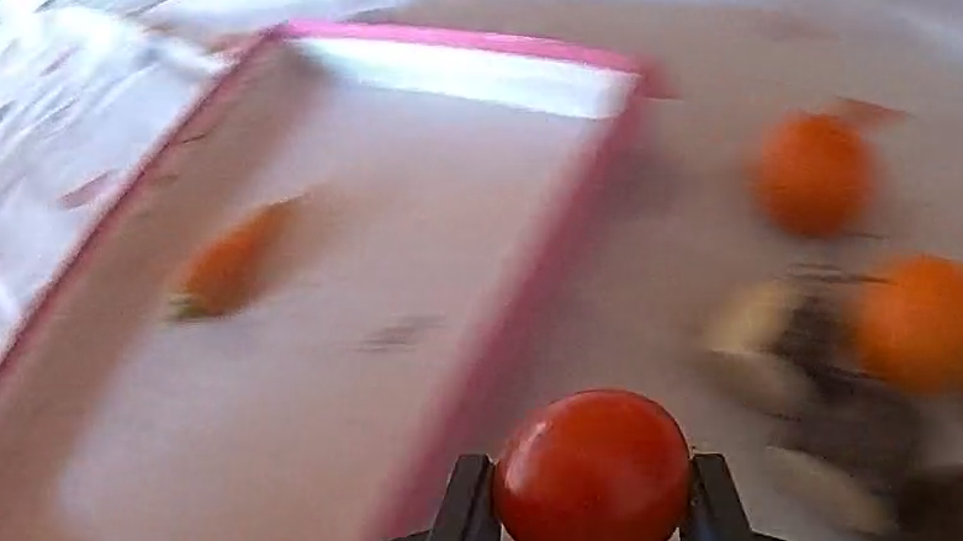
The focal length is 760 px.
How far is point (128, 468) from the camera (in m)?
0.226
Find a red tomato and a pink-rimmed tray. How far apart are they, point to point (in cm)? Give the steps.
Red tomato: at (591, 483), depth ≈ 10.6 cm
Pink-rimmed tray: at (567, 202), depth ≈ 22.6 cm
Offset across the image ≈ 5.2 cm
Depth offset = 22.6 - 10.6 = 12.0 cm
Straight-line distance = √(offset across the image² + depth offset²) = √(5.2² + 12.0²) = 13.1 cm
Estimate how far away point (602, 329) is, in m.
0.232
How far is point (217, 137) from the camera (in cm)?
30.9
